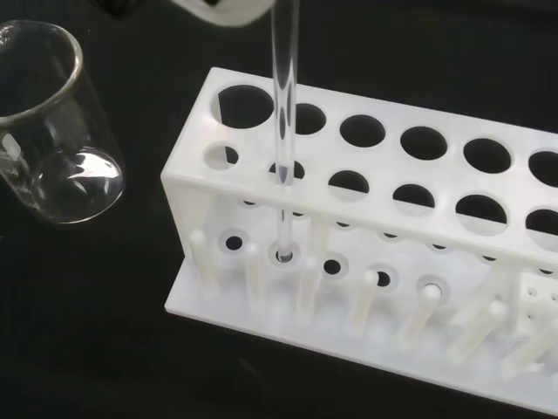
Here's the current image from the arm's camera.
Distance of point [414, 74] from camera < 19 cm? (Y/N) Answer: N.
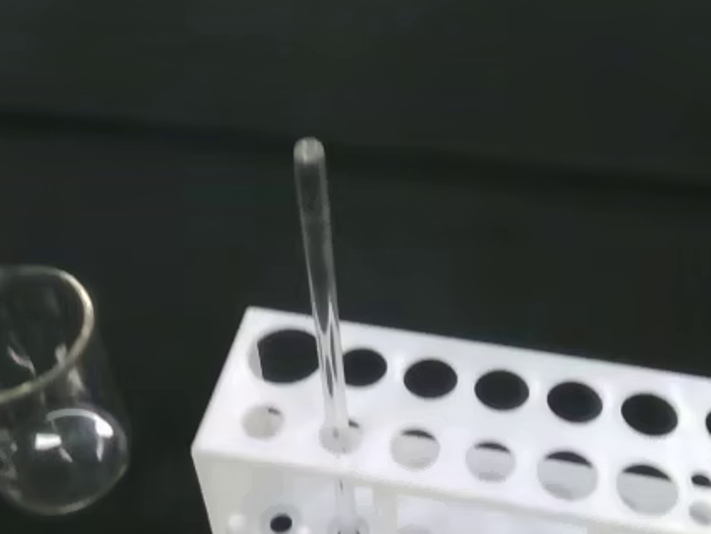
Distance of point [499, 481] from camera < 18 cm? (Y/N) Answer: N.
